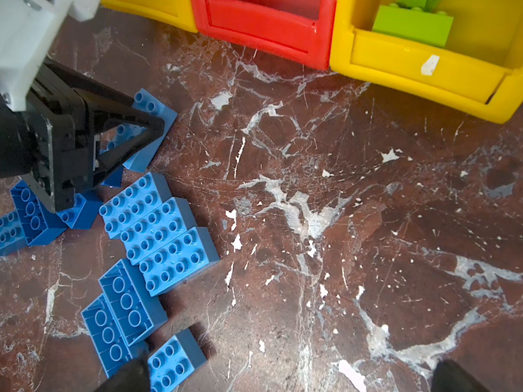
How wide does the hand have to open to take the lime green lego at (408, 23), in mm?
20 mm or so.

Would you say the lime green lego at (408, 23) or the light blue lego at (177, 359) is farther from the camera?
The more distant is the light blue lego.

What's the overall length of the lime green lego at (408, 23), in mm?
Probably 47 mm.

